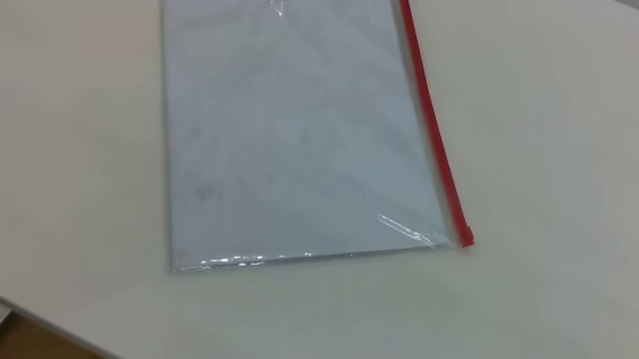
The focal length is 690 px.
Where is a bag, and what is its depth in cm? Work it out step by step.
Pixel: (285, 135)
Edges: (165, 129), (433, 117)
Size in pixels = √((433 − 165)² + (129 − 117)²) = 268 px
Physical size ≈ 23.3 cm
Distance = focal length × physical size / size in pixels = 690 × 23.3 / 268 = 60.0 cm
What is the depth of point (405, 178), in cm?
58.2
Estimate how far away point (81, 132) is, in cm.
57.4
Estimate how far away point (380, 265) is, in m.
0.538
